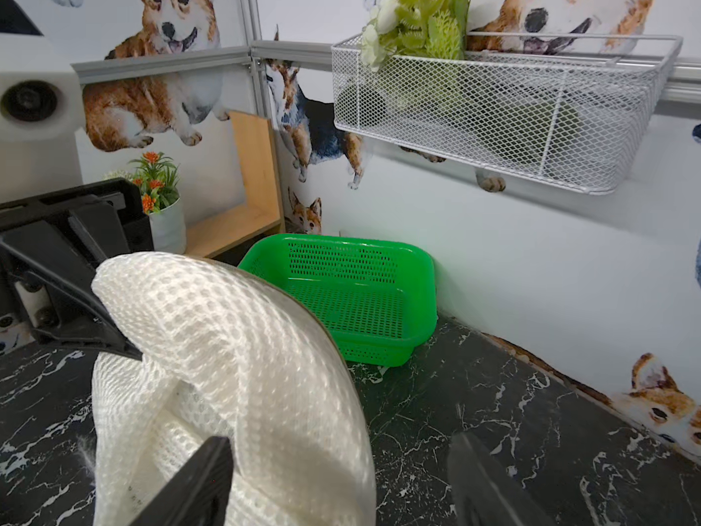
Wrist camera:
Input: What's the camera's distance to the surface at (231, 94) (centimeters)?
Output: approx. 81.3 cm
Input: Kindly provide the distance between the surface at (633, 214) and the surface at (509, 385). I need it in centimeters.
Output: approx. 29.4 cm
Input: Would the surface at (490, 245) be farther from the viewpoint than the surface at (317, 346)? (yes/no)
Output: yes
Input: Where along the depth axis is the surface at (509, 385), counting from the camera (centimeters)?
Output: approx. 56.1 cm
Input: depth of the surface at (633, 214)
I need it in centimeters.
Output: approx. 44.2 cm
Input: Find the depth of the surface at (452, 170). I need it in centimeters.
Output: approx. 58.8 cm
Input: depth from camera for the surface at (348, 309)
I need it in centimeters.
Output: approx. 69.8 cm
